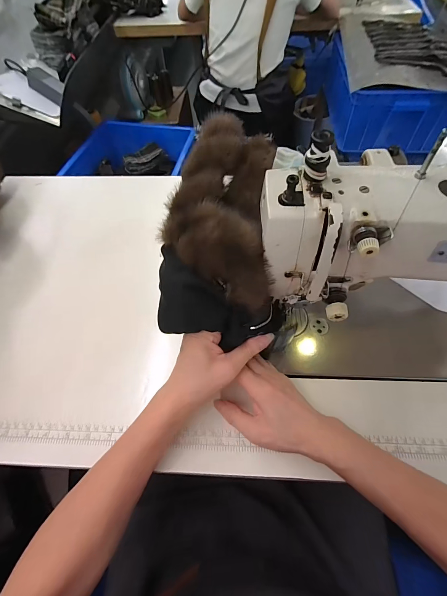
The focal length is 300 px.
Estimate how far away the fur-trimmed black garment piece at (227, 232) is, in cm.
32.2
